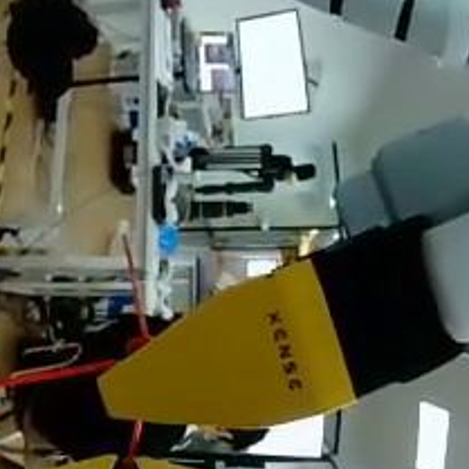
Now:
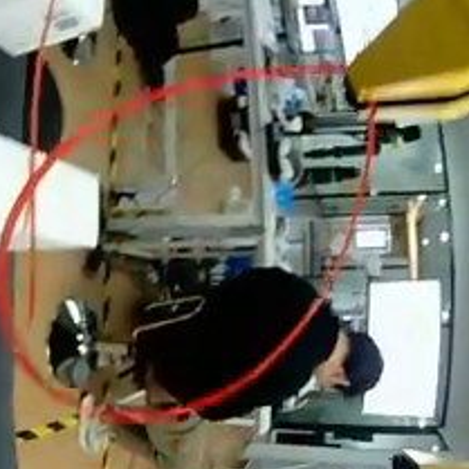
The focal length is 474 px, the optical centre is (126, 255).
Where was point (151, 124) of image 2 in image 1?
[40, 157]
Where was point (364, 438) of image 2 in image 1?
[256, 466]
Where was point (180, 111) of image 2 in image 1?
[71, 145]
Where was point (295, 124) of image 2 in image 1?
[184, 165]
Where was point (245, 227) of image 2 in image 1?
[128, 270]
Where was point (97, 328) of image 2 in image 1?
out of view
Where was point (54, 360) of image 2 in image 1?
out of view
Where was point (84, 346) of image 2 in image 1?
out of view
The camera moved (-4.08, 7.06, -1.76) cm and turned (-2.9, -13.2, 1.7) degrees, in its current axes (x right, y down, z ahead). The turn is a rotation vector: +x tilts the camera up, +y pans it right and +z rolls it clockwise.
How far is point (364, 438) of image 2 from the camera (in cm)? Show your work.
In image 1: (256, 466)
Lens distortion: too large to triangulate
Estimated depth: about 497.8 cm
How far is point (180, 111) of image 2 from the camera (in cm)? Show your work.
In image 1: (71, 145)
Lens distortion: too large to triangulate
Estimated depth: about 300.1 cm
